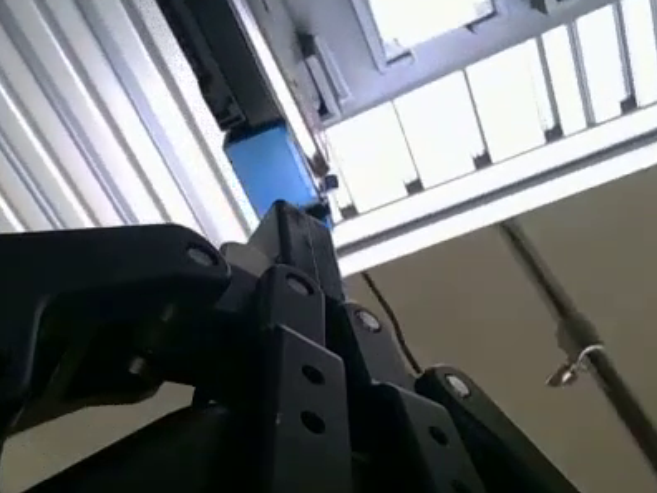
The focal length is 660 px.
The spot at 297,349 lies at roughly nine centimetres from the camera.
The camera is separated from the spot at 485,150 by thirty-seven centimetres.
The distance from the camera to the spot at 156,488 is seven centimetres.
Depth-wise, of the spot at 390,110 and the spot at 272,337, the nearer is the spot at 272,337.
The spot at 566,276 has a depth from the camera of one hundred thirty-one centimetres.
